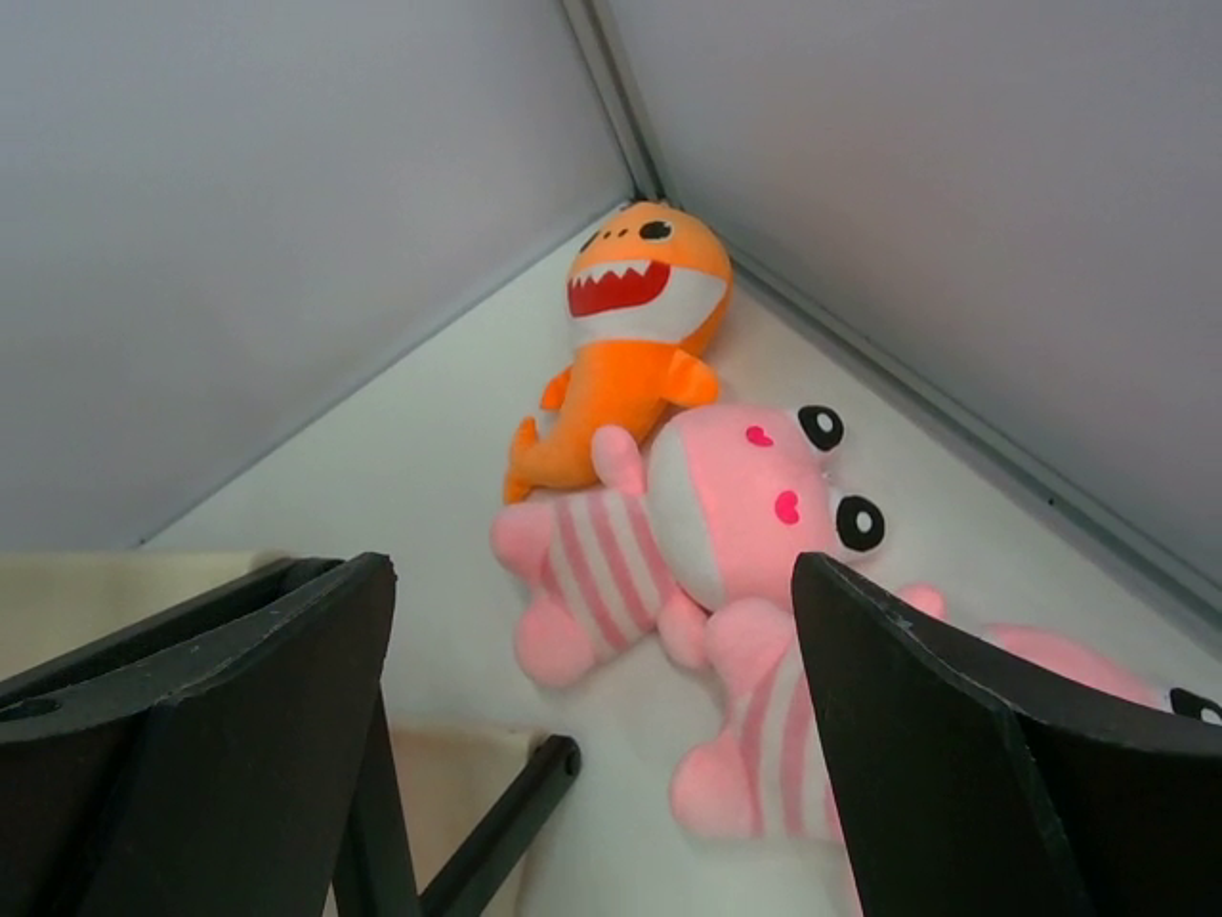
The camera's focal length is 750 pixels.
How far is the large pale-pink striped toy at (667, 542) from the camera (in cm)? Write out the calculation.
True size ≈ 18.4 cm
Edge pixels: (520, 576), (865, 498)
Apparent size = sqrt((865 - 520)^2 + (576 - 498)^2) = 354 px
Depth = focal length * true size / apparent size = 750 * 18.4 / 354 = 39.0 cm
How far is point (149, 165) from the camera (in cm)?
51.3
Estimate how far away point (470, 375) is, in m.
0.614
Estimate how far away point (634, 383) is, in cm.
46.1
